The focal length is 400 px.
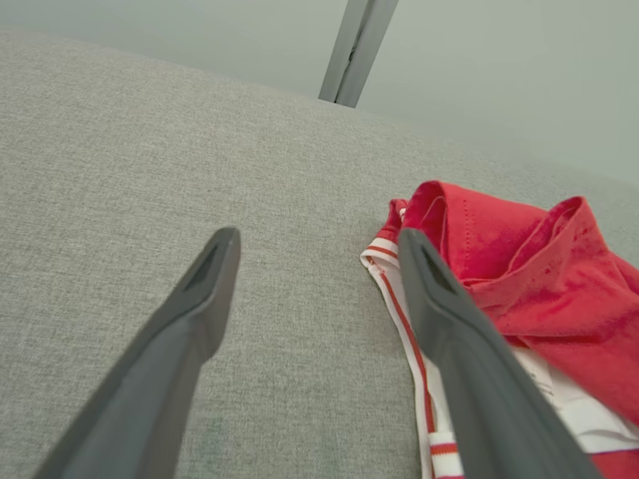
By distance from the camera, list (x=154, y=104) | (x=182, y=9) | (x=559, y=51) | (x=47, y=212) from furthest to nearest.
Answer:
(x=559, y=51)
(x=182, y=9)
(x=154, y=104)
(x=47, y=212)

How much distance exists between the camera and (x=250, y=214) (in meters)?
0.240

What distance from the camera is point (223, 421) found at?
16.0 centimetres

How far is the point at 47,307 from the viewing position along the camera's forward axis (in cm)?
16.6

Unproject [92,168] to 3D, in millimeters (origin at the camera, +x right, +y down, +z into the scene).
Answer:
(-136, -43, 228)

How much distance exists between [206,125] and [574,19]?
718 mm

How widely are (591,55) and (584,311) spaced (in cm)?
73.8

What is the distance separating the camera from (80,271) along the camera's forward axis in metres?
0.181

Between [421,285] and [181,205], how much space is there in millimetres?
178

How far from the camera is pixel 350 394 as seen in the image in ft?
0.602

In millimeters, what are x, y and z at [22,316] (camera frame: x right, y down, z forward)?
(-125, 33, 161)

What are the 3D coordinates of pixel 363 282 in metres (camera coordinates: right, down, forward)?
(0.025, 0.025, 0.230)

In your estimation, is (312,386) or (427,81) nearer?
(312,386)

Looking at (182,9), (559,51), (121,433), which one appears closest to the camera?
(121,433)

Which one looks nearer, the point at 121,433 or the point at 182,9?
the point at 121,433

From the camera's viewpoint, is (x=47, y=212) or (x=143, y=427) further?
(x=47, y=212)

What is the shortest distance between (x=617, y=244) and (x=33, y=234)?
0.449 meters

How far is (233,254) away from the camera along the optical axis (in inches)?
3.80

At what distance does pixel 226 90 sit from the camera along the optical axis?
1.192 ft

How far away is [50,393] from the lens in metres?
0.147

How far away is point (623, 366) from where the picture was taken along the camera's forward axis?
0.653 ft

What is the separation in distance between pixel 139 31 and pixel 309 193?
1.711 ft

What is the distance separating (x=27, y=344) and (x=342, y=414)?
0.441 feet
